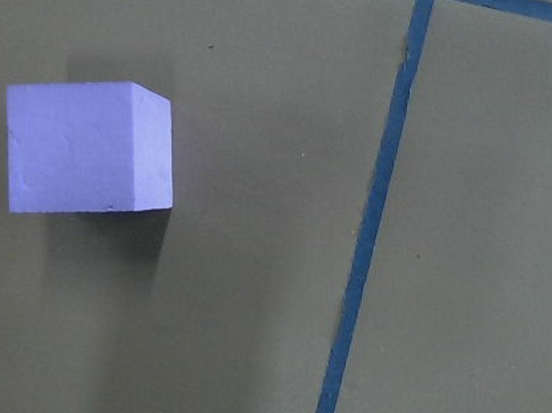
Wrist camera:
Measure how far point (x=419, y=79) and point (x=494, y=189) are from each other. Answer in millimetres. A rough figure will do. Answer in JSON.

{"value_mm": 73}

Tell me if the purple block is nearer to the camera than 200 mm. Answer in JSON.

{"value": false}

